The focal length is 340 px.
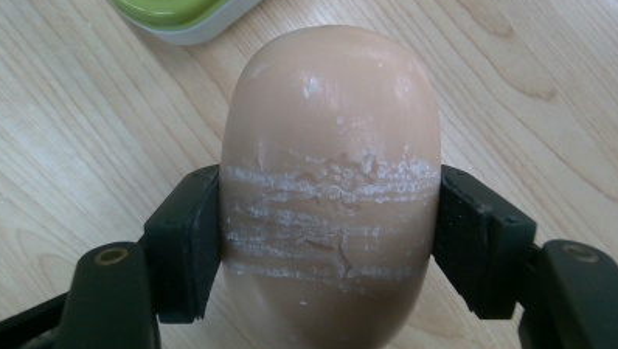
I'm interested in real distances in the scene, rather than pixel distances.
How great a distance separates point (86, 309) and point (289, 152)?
43 mm

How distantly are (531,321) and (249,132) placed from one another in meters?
0.068

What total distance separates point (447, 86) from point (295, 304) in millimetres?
117

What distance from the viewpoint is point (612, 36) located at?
145 millimetres

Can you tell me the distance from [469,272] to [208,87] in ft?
0.398

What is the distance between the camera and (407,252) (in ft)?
0.246

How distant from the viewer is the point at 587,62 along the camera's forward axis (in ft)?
0.480

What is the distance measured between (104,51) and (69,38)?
16 millimetres

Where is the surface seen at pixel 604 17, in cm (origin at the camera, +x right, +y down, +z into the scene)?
(12.6, -6.7, 14.5)

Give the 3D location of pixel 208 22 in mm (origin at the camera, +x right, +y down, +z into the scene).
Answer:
(-36, -55, 121)

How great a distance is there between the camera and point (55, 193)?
0.150m

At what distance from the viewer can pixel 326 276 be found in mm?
73

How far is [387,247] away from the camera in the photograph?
2.87 inches

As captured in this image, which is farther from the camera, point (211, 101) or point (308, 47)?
point (211, 101)

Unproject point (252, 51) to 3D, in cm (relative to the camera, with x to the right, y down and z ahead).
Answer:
(-2.4, -5.2, 14.4)

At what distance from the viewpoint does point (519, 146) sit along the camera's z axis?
150mm

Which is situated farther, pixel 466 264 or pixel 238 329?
pixel 238 329

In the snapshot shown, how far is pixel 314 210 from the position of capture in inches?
2.74

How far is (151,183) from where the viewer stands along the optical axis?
0.494ft

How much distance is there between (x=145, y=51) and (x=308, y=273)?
0.124m

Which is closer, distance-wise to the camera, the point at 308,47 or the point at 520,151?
the point at 308,47
